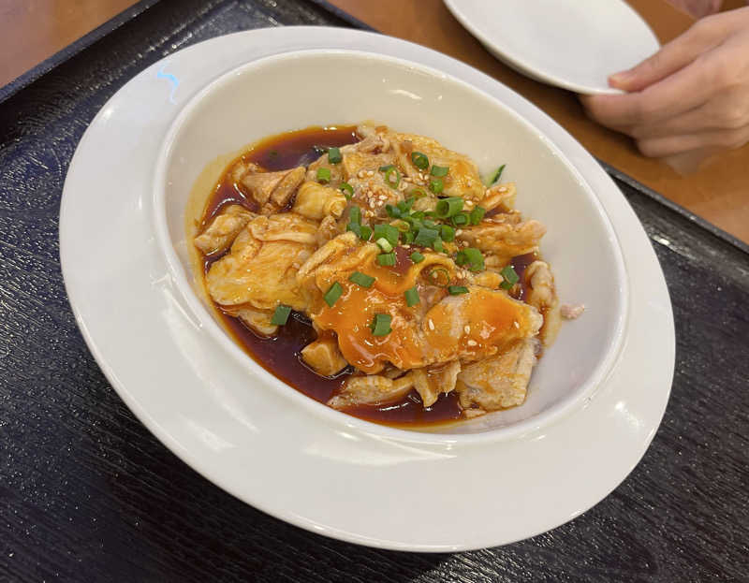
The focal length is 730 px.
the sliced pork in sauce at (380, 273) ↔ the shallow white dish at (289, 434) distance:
2.7 inches
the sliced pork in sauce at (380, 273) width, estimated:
5.1 inches
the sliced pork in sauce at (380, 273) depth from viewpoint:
9.8 inches
